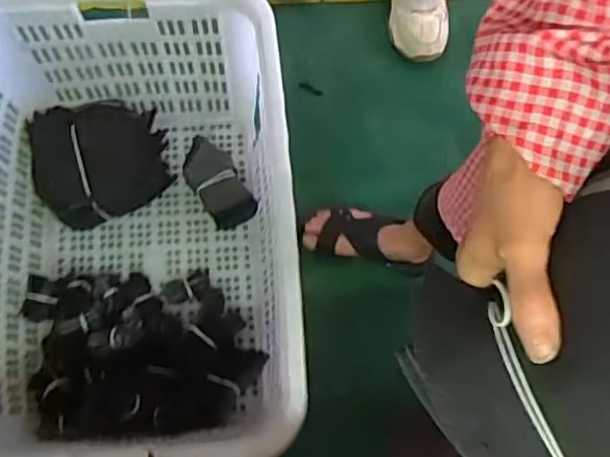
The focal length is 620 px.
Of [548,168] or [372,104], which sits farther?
[372,104]

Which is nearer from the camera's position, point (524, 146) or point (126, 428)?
point (524, 146)

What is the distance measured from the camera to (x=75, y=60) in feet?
3.28

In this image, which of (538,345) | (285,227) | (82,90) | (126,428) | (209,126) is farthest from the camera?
(209,126)

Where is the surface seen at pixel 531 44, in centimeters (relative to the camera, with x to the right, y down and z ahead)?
(11.0, -8.9, 30.3)

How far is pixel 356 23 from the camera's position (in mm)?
1240

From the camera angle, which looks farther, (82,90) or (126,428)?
(82,90)

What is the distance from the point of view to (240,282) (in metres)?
1.09

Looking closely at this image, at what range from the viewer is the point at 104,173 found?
1073 millimetres

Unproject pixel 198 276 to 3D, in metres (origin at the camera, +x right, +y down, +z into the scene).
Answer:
(-0.188, 0.084, 1.096)

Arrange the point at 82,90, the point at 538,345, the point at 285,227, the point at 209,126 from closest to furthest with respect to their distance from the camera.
the point at 538,345 < the point at 285,227 < the point at 82,90 < the point at 209,126

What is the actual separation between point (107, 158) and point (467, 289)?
2.771 ft

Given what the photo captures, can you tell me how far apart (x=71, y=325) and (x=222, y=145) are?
0.42 meters

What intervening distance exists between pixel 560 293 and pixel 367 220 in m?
0.78

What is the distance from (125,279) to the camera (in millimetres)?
1073

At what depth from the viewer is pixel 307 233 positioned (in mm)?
1066

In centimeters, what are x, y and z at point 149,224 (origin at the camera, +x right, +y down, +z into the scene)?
(-28.0, -0.8, 111.9)

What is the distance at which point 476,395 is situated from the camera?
0.33 m

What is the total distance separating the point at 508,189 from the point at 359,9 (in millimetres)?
1018

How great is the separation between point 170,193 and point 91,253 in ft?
0.57

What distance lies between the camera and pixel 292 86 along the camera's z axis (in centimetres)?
117.8

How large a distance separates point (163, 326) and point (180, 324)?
2.7 centimetres

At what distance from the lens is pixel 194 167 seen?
1103 millimetres
